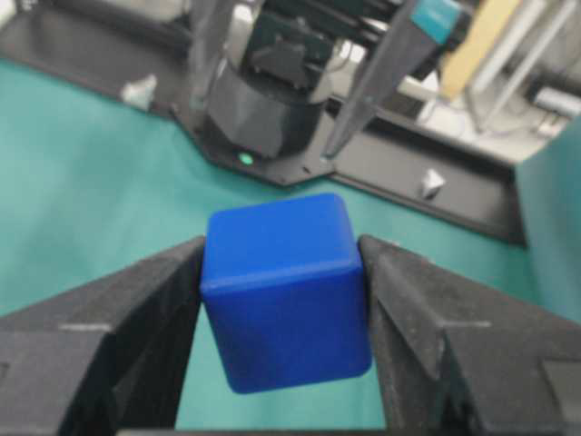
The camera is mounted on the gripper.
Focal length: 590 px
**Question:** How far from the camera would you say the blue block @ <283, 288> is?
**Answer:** about 13.5 centimetres

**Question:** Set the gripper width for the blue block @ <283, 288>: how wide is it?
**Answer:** about 3.7 centimetres

